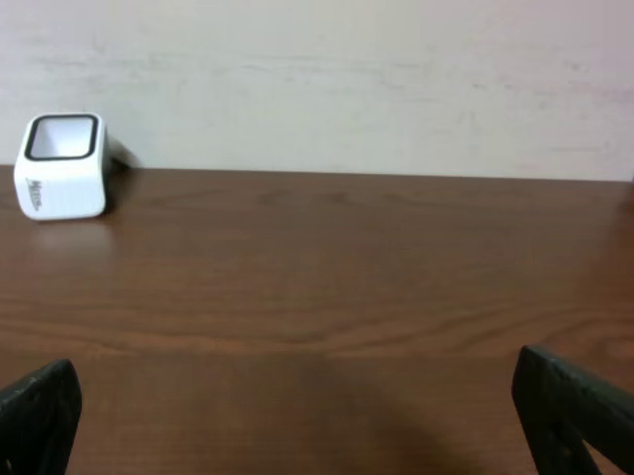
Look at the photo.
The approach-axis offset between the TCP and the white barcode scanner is 367 millimeters.
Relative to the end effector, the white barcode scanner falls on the left.
